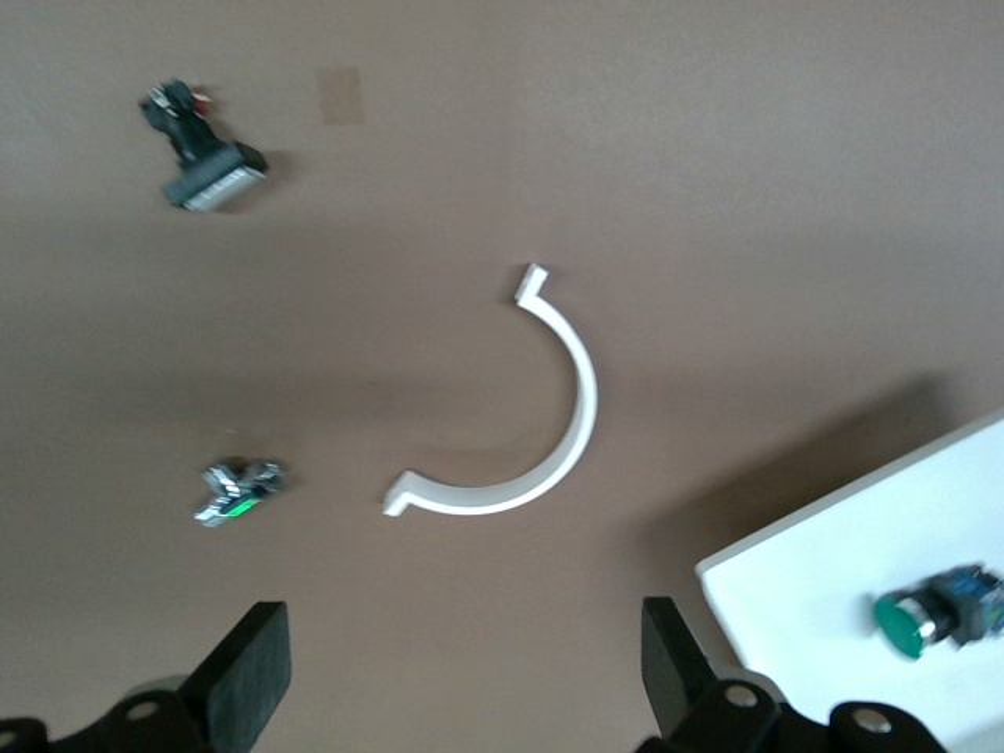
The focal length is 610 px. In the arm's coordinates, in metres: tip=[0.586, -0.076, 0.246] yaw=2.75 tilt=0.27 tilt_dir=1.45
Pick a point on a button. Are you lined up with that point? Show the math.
Button: pixel (924, 615)
Spot straight below the gripper: (461, 349)
Gap right in the picture ≈ 0.295 m
Gap up in the picture ≈ -0.170 m
Picture right, in the arm's axes = (cos(yaw), sin(yaw)) = (cos(2.75), sin(2.75)) = (-0.924, 0.382)
Picture up, in the arm's axes = (-sin(yaw), cos(yaw)) = (-0.382, -0.924)
Move = gap right × picture right + gap up × picture up = 0.295 × (-0.924, 0.382) + (-0.170) × (-0.382, -0.924) = (-0.208, 0.270) m
Target = tip + move = (0.586, -0.076) + (-0.208, 0.270) = (0.378, 0.194) m
Distance to move = √((-0.208)² + 0.270²) = 0.341 m
Lined up (within 0.02 m)? 0.341 ≥ 0.02, so no
